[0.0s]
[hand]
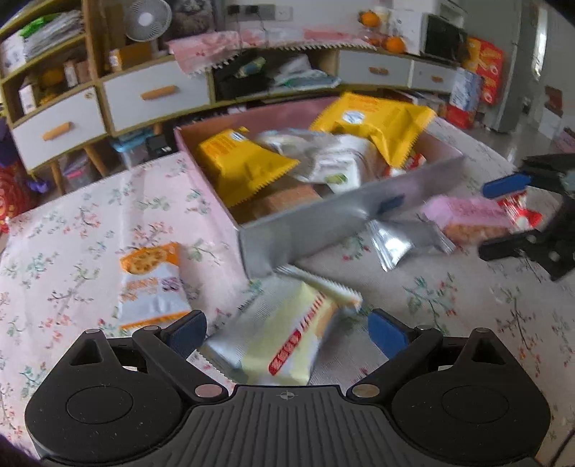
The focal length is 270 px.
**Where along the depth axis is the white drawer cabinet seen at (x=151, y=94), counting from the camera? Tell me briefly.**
The camera is 70.2 cm from the white drawer cabinet seen at (x=151, y=94).

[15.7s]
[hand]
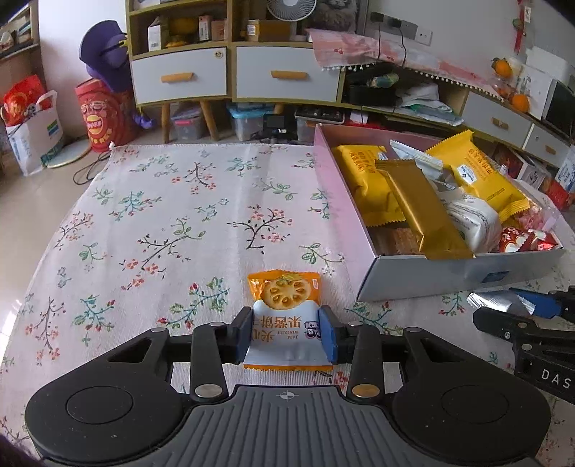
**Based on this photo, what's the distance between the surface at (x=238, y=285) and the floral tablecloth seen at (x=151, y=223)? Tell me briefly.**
About 10.9 cm.

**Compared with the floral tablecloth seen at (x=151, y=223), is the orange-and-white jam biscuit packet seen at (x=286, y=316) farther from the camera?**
nope

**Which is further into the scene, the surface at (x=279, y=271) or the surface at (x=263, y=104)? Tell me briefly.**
That's the surface at (x=263, y=104).

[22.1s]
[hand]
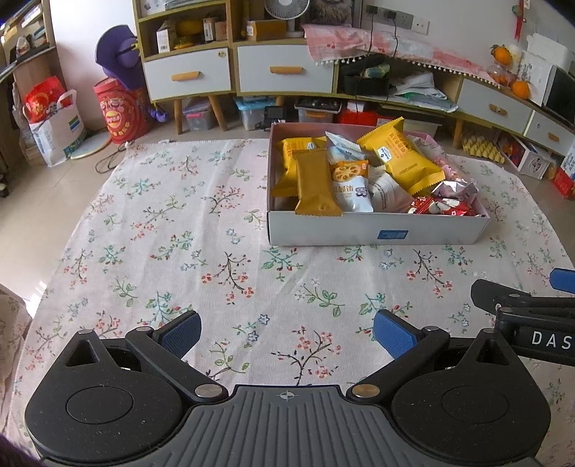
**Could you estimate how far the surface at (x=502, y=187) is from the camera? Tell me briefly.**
Depth: 36.5 cm.

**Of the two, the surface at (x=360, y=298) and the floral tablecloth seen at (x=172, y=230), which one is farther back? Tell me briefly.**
The floral tablecloth seen at (x=172, y=230) lies farther out.

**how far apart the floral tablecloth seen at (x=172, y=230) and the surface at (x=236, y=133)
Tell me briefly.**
My estimate is 91.8 cm.

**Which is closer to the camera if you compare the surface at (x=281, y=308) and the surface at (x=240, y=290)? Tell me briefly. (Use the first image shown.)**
Looks like the surface at (x=281, y=308).

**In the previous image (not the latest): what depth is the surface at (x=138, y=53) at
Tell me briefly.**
66.9 cm or so.

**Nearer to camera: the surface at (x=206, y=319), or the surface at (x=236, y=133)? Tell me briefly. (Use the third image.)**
Going with the surface at (x=206, y=319).

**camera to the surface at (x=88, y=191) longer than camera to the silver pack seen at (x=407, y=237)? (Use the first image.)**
yep

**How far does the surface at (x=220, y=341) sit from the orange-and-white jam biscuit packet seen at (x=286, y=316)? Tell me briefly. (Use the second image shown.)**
roughly 5.6 cm

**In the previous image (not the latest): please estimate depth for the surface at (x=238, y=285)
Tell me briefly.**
Estimated at 18.4 cm.

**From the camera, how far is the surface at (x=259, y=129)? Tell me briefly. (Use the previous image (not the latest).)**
Maybe 96.8 cm.

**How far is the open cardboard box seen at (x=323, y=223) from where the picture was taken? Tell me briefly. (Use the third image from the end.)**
Its depth is about 17.4 cm.

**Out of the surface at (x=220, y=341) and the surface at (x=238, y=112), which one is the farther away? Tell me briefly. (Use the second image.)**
It's the surface at (x=238, y=112).

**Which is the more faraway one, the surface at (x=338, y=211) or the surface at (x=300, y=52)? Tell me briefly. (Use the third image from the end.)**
Probably the surface at (x=300, y=52).

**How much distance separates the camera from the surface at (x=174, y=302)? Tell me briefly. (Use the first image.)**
It's 15.6 cm away.

